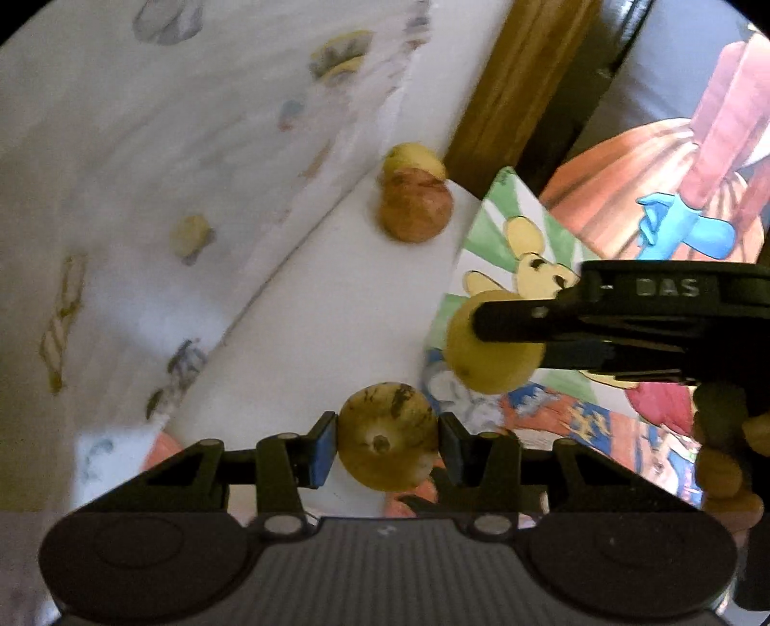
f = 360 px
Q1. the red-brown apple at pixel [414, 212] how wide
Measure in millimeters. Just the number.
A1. 60

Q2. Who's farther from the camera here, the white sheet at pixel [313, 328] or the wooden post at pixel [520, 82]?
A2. wooden post

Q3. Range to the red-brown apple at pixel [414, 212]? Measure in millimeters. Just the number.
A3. 278

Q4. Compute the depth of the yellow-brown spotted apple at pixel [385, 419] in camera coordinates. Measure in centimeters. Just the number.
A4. 13.4

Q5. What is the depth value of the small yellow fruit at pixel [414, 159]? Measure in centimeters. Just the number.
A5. 30.2

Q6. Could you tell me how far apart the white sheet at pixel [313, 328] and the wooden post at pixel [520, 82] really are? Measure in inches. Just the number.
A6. 11.9

